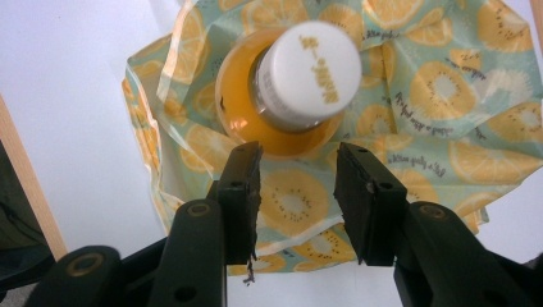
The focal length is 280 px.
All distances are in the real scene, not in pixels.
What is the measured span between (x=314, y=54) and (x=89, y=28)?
221mm

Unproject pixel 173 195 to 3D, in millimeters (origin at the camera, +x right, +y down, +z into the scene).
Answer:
(-68, 29, 194)

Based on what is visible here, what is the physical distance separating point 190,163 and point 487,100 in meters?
0.218

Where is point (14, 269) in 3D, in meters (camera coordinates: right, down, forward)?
(-0.293, 0.133, 0.318)

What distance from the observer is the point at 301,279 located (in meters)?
0.258

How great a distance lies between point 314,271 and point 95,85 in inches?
9.83

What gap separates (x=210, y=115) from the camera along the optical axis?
0.231 meters

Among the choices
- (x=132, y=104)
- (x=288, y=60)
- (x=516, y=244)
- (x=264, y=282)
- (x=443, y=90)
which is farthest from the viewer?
(x=516, y=244)

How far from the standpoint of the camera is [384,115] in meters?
0.240

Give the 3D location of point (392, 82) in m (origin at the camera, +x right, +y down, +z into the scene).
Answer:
(0.097, -0.057, 0.222)

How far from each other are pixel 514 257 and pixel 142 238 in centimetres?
38.5

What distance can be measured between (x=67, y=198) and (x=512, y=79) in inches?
13.55

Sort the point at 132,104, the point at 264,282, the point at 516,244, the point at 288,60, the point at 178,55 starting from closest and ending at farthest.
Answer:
the point at 288,60 → the point at 178,55 → the point at 132,104 → the point at 264,282 → the point at 516,244

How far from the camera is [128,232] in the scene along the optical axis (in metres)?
0.230

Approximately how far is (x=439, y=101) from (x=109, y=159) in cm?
26.0

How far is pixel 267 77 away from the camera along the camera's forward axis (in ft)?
0.284

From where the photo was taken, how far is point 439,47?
216 millimetres

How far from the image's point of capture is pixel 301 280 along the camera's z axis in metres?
0.258

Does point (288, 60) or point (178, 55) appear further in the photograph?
point (178, 55)

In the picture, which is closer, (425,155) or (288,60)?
(288,60)

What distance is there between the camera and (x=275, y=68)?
8.2cm

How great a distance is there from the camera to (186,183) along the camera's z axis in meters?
0.212
